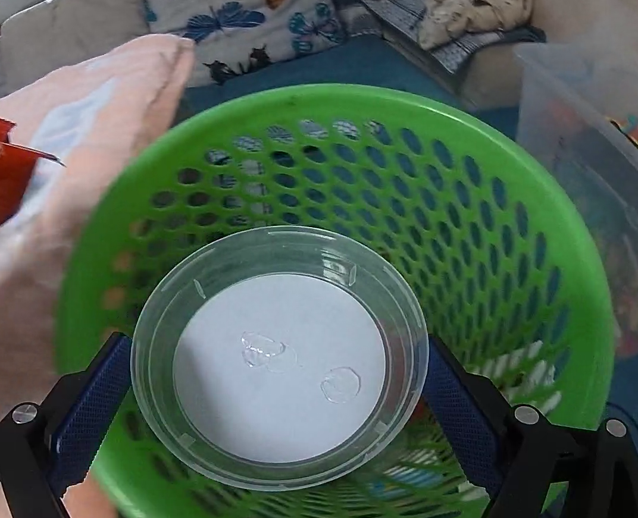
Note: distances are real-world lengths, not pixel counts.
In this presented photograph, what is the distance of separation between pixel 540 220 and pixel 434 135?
0.293 feet

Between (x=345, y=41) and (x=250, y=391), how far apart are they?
1.22m

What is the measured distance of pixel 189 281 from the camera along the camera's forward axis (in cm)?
13.2

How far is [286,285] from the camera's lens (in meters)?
0.14

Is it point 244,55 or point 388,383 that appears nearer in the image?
point 388,383

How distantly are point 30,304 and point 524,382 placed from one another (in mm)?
278

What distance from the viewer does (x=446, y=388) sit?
0.09 meters

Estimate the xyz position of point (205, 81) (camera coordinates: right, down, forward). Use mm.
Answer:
(-332, -531, 966)

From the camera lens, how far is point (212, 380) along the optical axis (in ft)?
0.38

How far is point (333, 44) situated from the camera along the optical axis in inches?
40.72

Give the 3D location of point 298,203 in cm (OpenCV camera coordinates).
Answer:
(-1.6, -4.4, 29.2)

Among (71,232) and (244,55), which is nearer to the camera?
(71,232)

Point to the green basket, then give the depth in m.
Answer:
(563, 221), 0.167 m

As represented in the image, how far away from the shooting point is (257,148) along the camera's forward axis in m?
0.24

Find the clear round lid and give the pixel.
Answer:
(278, 358)

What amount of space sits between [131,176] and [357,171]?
161 millimetres

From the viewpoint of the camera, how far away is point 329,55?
1.00 metres

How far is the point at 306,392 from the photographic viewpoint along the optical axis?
0.11 m

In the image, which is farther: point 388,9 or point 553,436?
point 388,9
